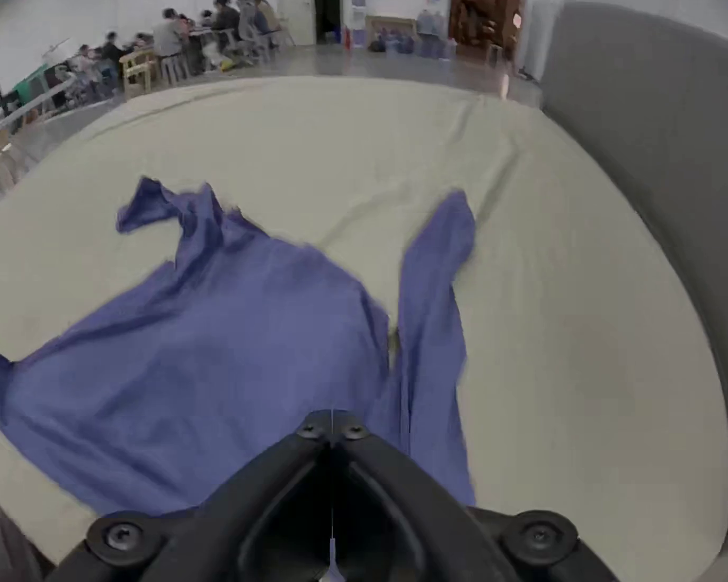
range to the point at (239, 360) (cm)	26.0
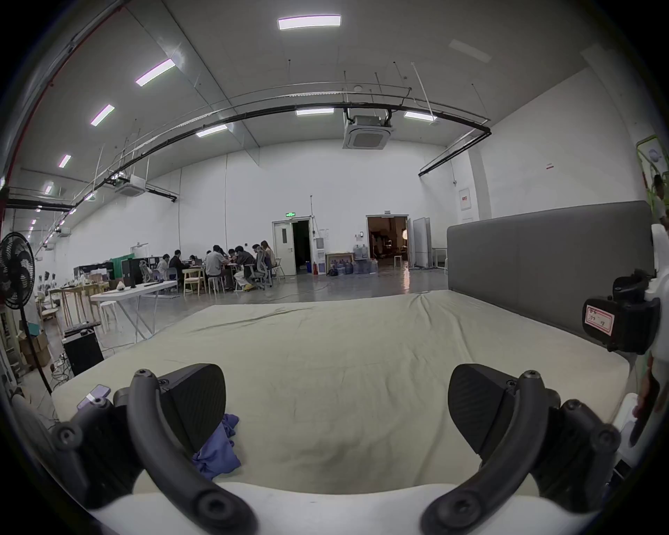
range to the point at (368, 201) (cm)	708.2
